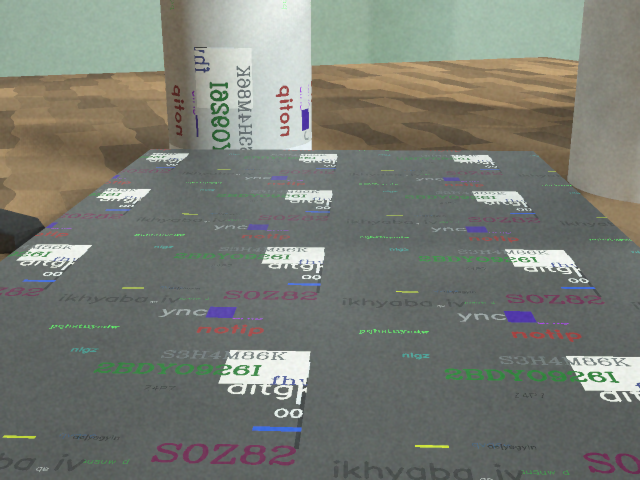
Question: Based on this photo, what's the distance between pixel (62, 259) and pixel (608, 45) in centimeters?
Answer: 20.1

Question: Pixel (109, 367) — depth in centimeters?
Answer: 11.7

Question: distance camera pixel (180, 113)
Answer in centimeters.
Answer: 29.1

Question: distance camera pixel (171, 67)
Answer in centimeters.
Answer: 28.9

